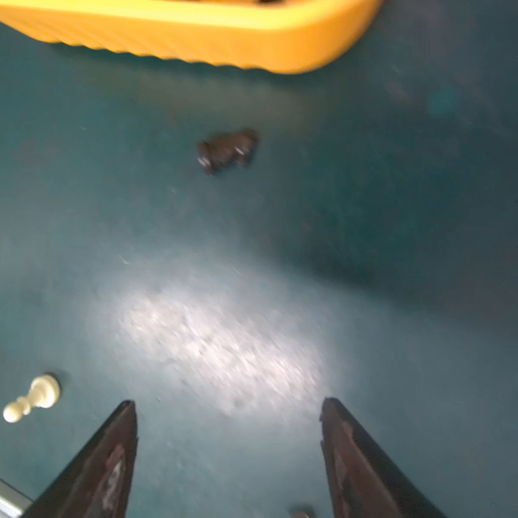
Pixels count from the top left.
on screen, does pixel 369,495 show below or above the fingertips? below
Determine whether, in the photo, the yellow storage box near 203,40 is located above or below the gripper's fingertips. above
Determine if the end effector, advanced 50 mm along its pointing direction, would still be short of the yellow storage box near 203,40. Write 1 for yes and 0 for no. 1
